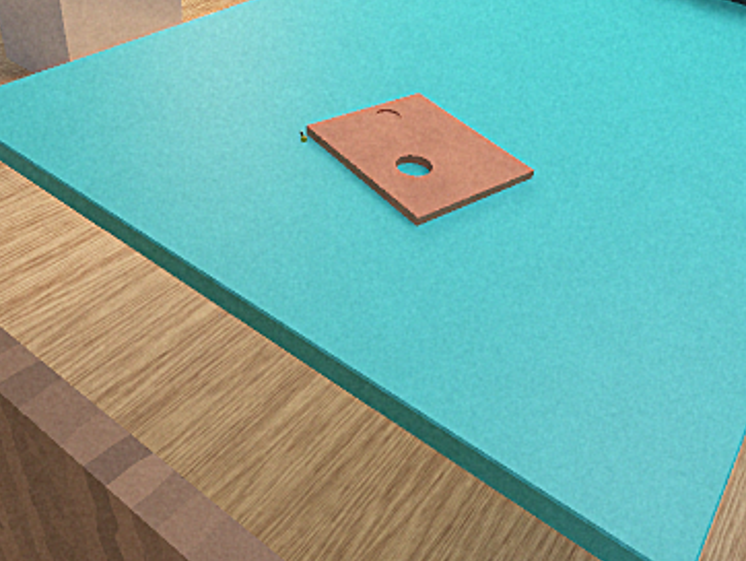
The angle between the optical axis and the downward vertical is 48°.
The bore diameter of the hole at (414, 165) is 40 mm.
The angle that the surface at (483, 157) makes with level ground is 0°.
